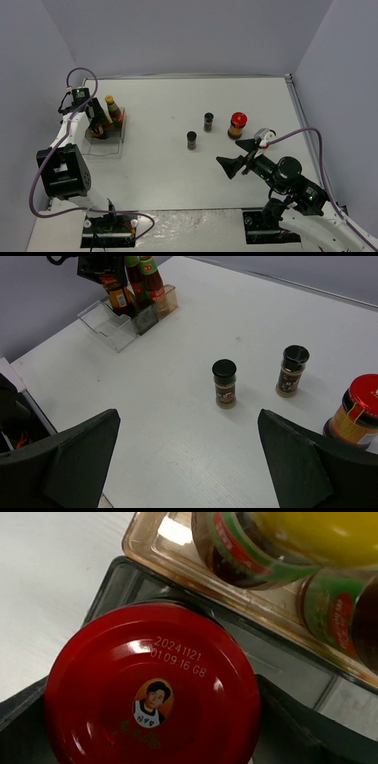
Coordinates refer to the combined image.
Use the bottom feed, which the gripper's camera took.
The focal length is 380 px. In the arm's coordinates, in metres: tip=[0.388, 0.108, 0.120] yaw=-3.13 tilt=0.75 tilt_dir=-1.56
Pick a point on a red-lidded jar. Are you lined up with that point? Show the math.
Red-lidded jar: pixel (152, 706)
Spot straight below the gripper: (158, 682)
Offset right in the image ≈ 0.000 m
Offset up in the image ≈ 0.003 m
Image right, in the arm's axes = (cos(yaw), sin(yaw)) = (cos(-3.13), sin(-3.13)) = (-1.000, -0.012)
Image up, in the arm's axes = (-sin(yaw), cos(yaw)) = (0.012, -1.000)
Move = offset right · image right + offset up · image up = 0.000 · (-1.000, -0.012) + 0.003 · (0.012, -1.000) = (0.000, -0.003) m
New position = tip + move = (0.388, 0.108) + (0.000, -0.003) = (0.388, 0.105) m
Distance to move = √(0.000² + (-0.003)²) = 0.003 m
Lined up (within 0.02 m)? 0.003 < 0.02, so yes
